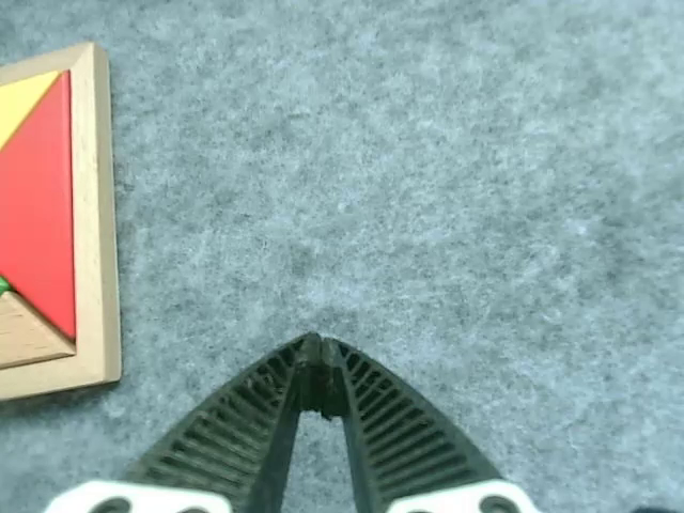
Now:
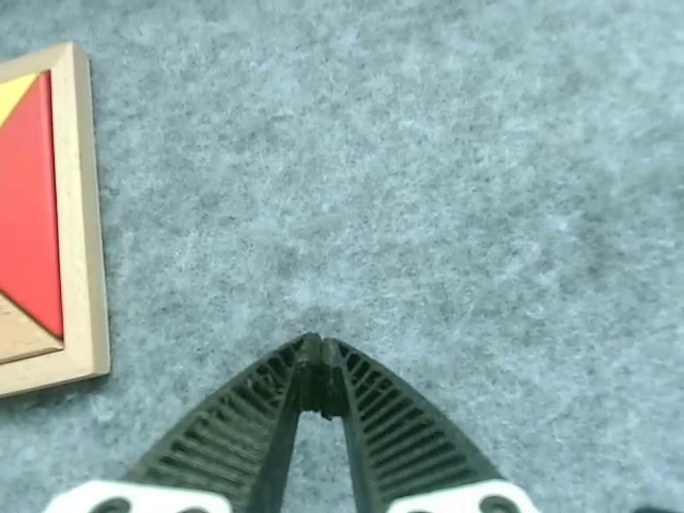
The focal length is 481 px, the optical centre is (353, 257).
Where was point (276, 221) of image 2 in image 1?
[291, 220]
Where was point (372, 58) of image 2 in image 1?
[391, 57]
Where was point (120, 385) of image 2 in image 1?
[131, 381]
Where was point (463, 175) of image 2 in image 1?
[481, 177]
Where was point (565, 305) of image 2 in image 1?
[583, 310]
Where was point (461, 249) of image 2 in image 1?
[478, 251]
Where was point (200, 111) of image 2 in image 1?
[216, 108]
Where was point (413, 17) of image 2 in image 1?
[433, 17]
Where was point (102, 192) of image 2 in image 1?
[116, 188]
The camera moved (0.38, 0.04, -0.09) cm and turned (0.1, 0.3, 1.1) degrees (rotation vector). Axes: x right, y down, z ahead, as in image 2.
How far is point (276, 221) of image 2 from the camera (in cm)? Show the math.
Same point in image 1: (291, 220)
Lens distortion: small
Without the rotation = (291, 220) rotated by (-0.1, -0.3, -1.1) degrees = (288, 222)
Disparity in x = 288 − 276 = 12 px
Pixels from centre = 288 − 353 = -65 px
Depth = (focal length × move right − pixels from centre × move ahead) / disparity = (481 × 0.38 − (-65) × (-0.09)) / 12 = (182.78 − 5.85) / 12 = 176.93 / 12 = 14.7 cm
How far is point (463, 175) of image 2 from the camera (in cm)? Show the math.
Same point in image 1: (481, 177)
Lens distortion: small
Without the rotation = (481, 177) rotated by (-0.1, -0.3, -1.1) degrees = (477, 176)
Disparity in x = 477 − 463 = 14 px
Pixels from centre = 477 − 353 = 124 px
Depth = (focal length × move right − pixels from centre × move ahead) / disparity = (481 × 0.38 − 124 × (-0.09)) / 14 = (182.78 − (-11.16)) / 14 = 193.94 / 14 = 13.9 cm
